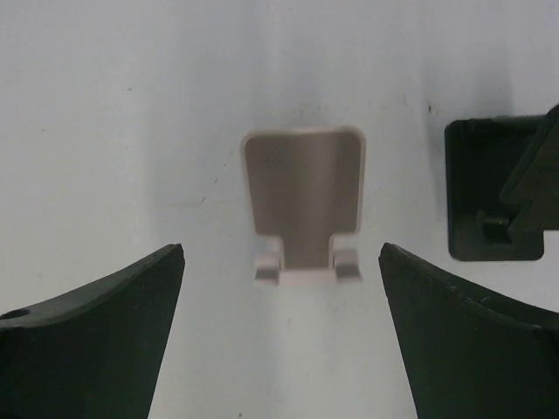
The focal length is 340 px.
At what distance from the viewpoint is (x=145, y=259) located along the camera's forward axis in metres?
0.121

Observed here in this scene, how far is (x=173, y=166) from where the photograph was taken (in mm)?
297

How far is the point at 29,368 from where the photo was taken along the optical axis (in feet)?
0.201

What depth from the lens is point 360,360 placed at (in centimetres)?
28.1

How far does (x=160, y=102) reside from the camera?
11.77 inches

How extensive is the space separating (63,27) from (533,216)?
406 millimetres

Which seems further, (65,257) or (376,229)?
(65,257)

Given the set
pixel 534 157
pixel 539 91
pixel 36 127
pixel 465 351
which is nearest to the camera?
pixel 465 351

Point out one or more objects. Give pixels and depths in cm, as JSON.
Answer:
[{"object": "pale phone stand", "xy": [304, 206], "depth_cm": 19.1}]

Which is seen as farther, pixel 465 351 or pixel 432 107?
pixel 432 107

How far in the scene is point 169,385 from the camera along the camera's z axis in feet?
0.955

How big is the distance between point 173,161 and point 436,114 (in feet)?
0.743

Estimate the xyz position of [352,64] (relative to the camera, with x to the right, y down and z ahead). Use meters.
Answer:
(0.059, -0.125, 0.289)

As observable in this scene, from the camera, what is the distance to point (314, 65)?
0.291 meters

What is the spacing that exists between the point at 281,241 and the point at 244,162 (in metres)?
0.054

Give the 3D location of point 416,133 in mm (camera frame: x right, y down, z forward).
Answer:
(110, -65, 283)

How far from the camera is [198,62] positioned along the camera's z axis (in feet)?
0.977

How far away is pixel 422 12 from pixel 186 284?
0.306 meters
